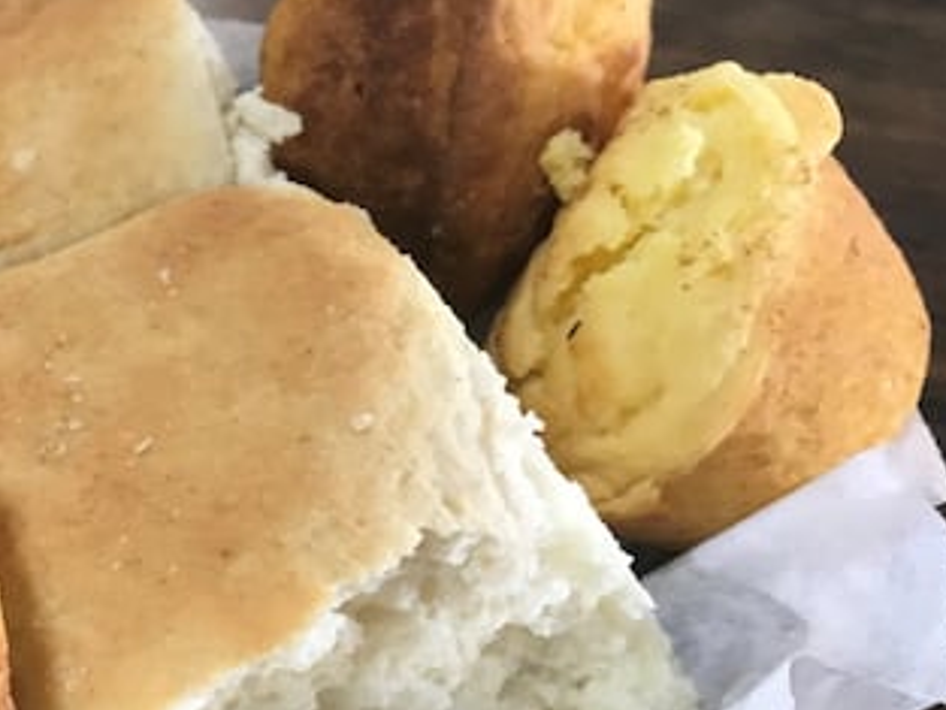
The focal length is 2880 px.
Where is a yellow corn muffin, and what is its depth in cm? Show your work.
Position in the image: (714, 309)
Endpoints: (660, 545), (757, 74)
Apparent size = √((757 − 660)² + (545 − 74)²) = 481 px
True size ≈ 6.4 cm
Distance = focal length × true size ÷ apparent size = 2880 × 6.4 ÷ 481 = 38.3 cm
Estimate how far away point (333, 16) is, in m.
0.407
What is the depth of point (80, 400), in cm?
36.8
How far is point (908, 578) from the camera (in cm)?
38.1
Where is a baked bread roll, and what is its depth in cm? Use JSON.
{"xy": [270, 566], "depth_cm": 34.7}
